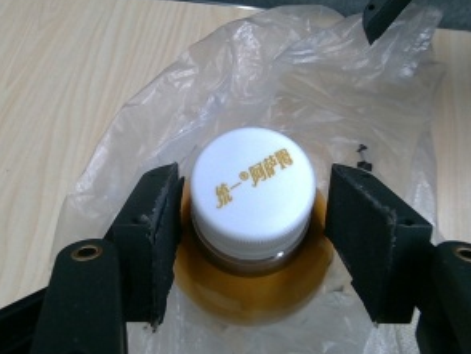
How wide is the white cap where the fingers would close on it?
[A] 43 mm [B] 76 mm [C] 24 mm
C

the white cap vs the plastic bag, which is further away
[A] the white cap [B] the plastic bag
B

